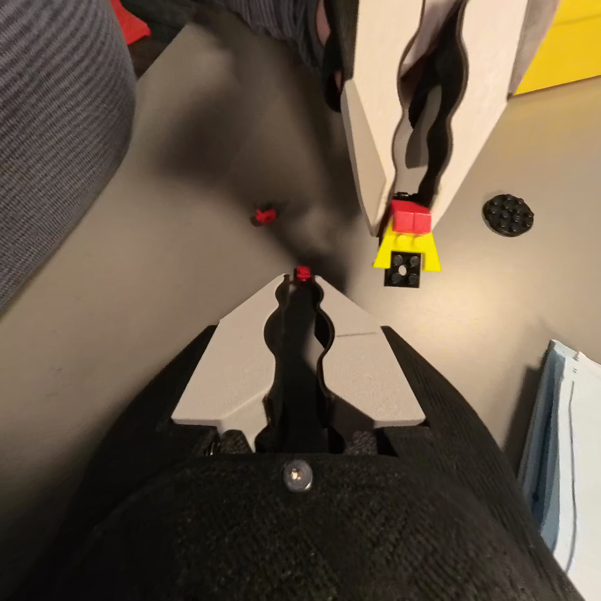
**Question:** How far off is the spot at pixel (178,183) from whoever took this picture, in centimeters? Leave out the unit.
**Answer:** 17.2

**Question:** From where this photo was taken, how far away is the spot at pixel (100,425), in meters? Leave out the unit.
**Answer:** 0.127

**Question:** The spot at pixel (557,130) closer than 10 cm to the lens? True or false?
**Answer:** False

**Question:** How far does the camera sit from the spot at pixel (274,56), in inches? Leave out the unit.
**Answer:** 8.4

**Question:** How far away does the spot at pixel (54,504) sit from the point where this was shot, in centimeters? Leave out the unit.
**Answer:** 11.7

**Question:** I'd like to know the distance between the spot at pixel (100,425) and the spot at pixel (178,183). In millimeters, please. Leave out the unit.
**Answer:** 150

